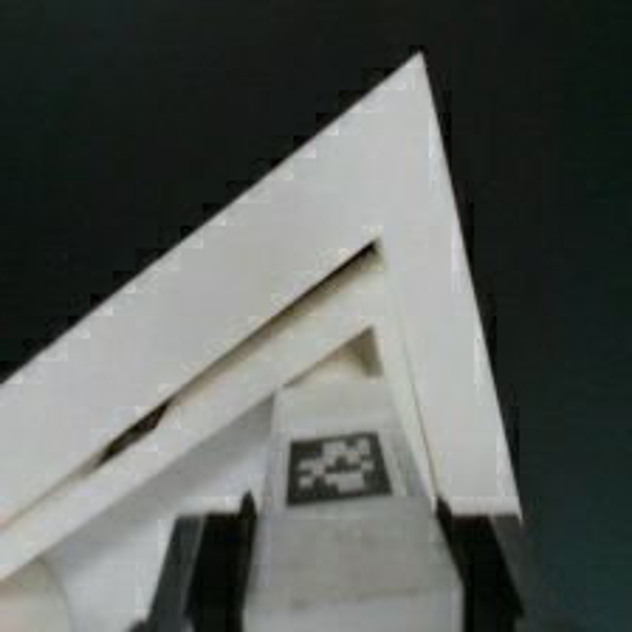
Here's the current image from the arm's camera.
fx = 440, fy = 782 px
**Question:** How much farther off is pixel 26,249 than pixel 97,478?
**Answer:** 0.021 meters

**Question:** How much farther off is pixel 455,49 than the slab @ 339,241?
**Answer:** 0.022 meters

**Question:** Estimate how far from the lens pixel 393,334 is.
**Answer:** 0.118 meters

**Question:** What is the distance between the slab @ 339,241 and pixel 43,320, measured point to point?
**Answer:** 0.100 meters

**Question:** Determine whether pixel 562,43 is located at a distance greater than 0.057 meters from the camera. True or false?
**Answer:** true

